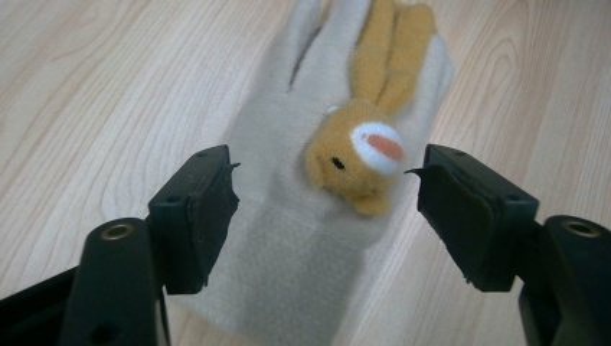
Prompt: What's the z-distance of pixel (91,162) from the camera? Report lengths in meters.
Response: About 0.165 meters from the camera.

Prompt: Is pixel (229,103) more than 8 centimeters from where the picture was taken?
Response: Yes.

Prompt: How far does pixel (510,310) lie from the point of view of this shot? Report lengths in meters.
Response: 0.165 meters or so.

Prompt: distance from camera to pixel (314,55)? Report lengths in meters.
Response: 0.149 meters from the camera.

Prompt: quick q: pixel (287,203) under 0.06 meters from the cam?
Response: No.

